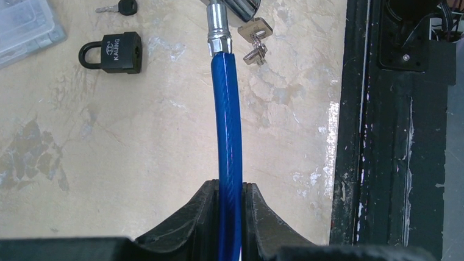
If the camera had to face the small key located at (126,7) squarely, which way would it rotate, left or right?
left
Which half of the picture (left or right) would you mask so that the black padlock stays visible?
right
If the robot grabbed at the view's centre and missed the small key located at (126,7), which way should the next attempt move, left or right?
left
